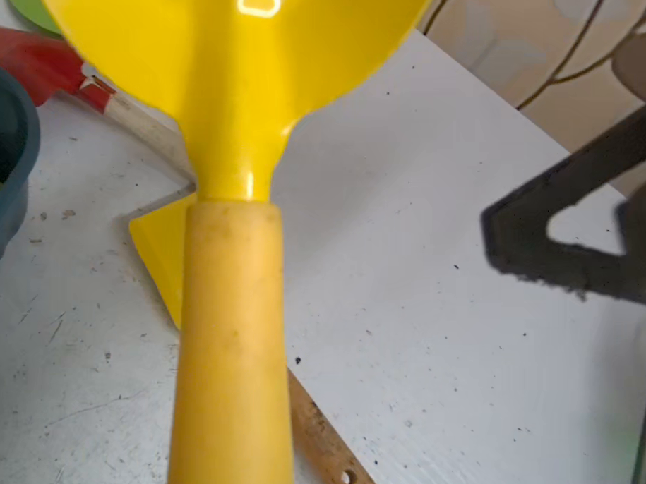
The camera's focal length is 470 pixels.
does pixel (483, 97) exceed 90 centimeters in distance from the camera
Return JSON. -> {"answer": false}
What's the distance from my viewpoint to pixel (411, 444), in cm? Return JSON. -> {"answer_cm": 29.9}
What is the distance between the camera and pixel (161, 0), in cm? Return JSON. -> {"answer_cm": 9.6}
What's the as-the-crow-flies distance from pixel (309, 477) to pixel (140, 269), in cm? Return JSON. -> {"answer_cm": 14.6}
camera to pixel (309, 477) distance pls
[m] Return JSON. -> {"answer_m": 0.259}
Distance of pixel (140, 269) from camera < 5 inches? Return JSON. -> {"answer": false}
